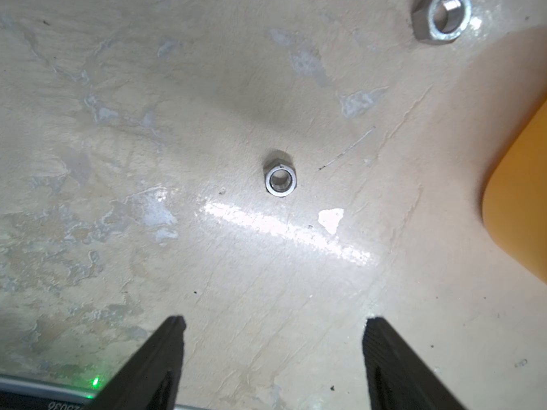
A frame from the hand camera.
Relative to the jaws and in their own frame, the small nut located at (281, 173) is 0.00 m to the right, 0.02 m up and 0.08 m forward.
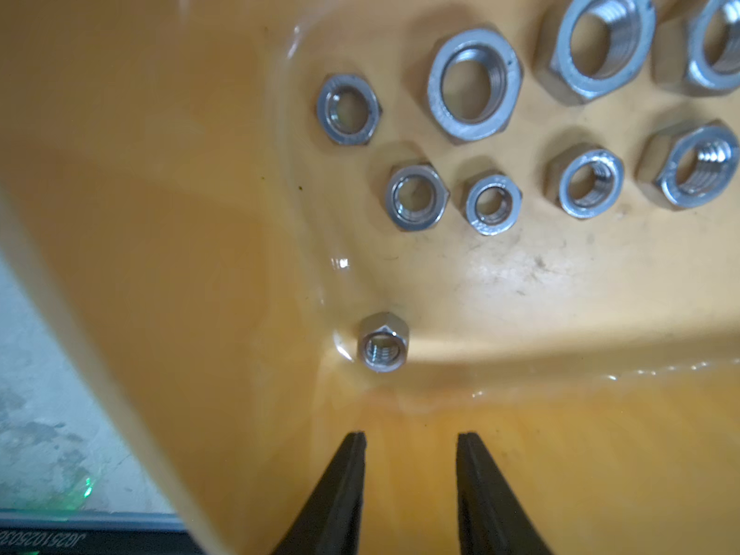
Relative to the jaws and in their own frame, the small nut located at (383, 344) is 0.01 m to the left, 0.00 m up and 0.04 m forward.
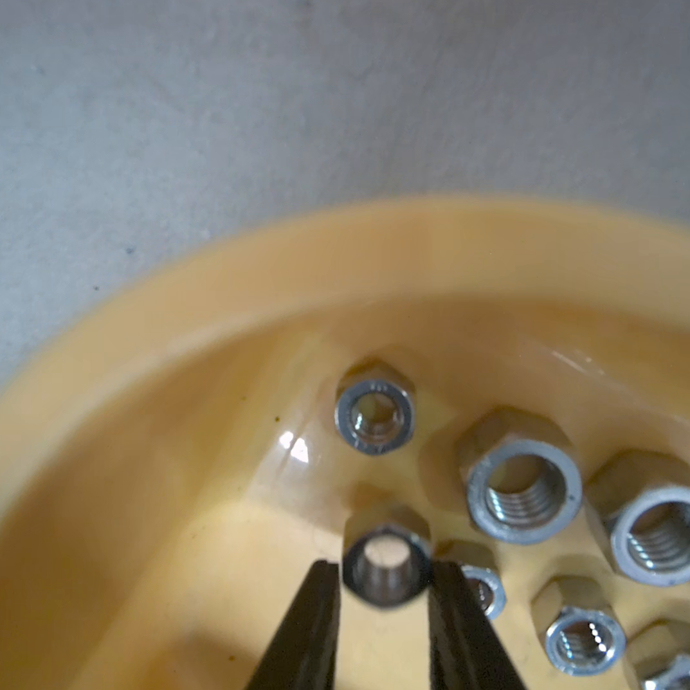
Relative to the jaws and in their own frame, the silver nut located at (578, 627) is 0.05 m to the right, 0.02 m down and 0.01 m forward.
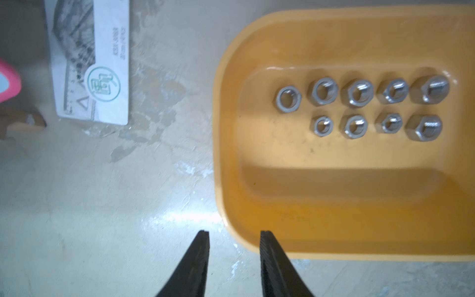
Relative to the jaws and in their own frame, the silver nut located at (424, 126) is 0.19 m to the right, 0.03 m up and 0.10 m forward.
